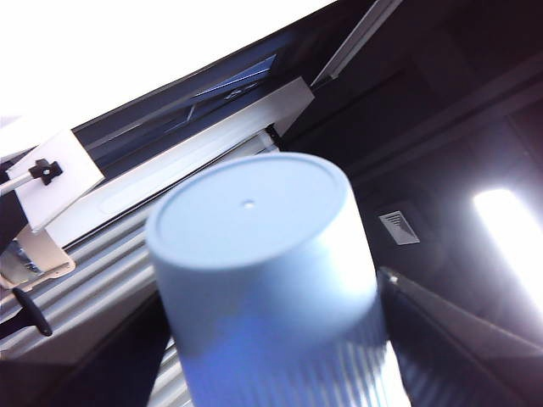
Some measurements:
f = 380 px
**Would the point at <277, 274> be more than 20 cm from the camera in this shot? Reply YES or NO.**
NO

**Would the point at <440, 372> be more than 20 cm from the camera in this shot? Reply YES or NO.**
NO

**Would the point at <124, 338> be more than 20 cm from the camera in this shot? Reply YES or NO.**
NO

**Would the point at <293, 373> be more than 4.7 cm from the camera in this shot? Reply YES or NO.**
YES

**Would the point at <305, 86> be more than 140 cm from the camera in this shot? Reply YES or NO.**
YES

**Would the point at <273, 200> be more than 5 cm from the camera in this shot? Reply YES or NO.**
YES

